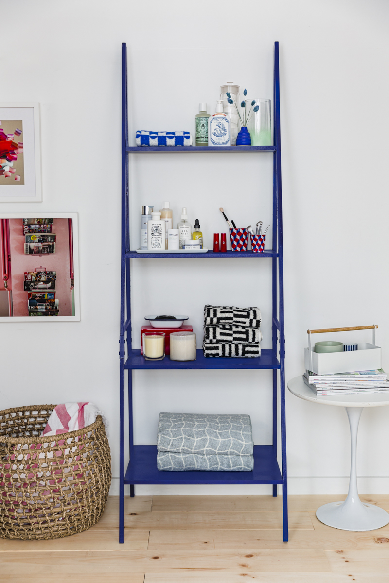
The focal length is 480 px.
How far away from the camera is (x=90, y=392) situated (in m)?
2.37

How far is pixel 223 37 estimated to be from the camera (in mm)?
2207

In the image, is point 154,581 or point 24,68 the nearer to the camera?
point 154,581

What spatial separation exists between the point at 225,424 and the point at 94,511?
26.5 inches

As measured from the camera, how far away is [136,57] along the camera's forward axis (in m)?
2.21

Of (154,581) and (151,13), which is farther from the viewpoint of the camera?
(151,13)

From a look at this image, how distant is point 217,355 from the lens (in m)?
2.16

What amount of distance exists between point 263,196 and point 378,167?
21.8 inches

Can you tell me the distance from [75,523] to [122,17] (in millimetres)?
2234

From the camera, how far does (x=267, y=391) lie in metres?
2.35

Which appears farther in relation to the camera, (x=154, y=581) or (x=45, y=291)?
(x=45, y=291)

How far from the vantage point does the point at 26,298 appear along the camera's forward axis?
2.31 m

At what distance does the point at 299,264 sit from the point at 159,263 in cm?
67

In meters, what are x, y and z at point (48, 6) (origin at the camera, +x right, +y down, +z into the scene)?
(-0.67, -1.31, 2.21)

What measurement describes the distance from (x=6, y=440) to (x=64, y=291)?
72 cm

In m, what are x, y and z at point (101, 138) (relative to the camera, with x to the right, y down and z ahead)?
(-0.44, -0.71, 2.26)

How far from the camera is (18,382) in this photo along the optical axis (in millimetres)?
2359

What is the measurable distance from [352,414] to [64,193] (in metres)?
1.64

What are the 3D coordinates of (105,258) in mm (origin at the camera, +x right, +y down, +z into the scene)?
(-426, -159, 2307)

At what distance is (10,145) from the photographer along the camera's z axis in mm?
2244

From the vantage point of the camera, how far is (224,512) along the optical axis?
2.21 metres
